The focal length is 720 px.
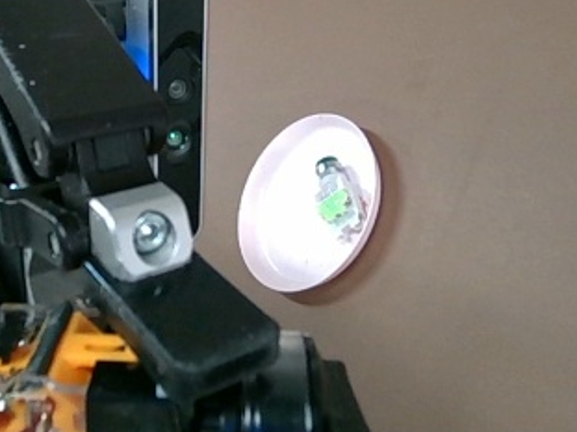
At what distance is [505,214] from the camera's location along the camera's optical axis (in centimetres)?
58.9

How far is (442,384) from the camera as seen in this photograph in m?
0.59

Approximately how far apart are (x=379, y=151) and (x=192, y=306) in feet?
1.90

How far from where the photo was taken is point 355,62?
75.9cm

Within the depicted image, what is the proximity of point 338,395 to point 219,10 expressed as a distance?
908 mm

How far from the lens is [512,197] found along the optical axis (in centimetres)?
58.8

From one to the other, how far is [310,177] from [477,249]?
20.4 cm

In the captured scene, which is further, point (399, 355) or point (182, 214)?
point (399, 355)

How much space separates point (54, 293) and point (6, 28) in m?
0.06

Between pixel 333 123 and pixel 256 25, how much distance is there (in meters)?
0.25

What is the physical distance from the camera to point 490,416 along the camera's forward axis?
554mm

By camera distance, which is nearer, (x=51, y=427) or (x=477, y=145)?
(x=51, y=427)

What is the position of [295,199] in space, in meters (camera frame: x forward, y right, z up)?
(0.752, 0.006, 0.018)

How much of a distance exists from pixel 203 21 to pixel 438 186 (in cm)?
45.6

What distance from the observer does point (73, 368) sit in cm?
13.3

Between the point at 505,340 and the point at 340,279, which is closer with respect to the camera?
the point at 505,340

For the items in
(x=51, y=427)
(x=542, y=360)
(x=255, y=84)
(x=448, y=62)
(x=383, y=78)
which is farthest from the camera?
(x=255, y=84)

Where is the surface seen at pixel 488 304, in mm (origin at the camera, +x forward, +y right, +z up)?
(578, 150, -66)

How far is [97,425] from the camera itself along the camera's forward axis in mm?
127

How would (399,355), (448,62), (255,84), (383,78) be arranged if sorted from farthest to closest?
(255,84) > (383,78) > (448,62) > (399,355)

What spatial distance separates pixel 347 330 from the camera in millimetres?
666

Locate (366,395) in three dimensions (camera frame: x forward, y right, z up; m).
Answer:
(0.635, 0.063, -0.149)

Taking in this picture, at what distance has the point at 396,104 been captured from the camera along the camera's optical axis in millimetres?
702
